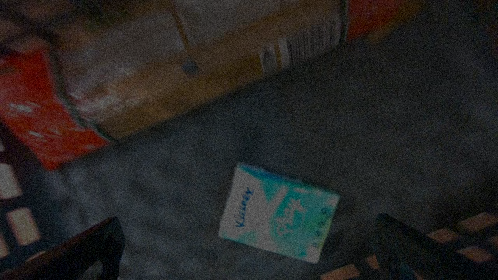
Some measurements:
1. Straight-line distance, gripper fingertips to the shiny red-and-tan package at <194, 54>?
109 mm
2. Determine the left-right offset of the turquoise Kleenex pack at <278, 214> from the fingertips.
23 mm right
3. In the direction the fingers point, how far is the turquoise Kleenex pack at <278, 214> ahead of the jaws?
77 mm
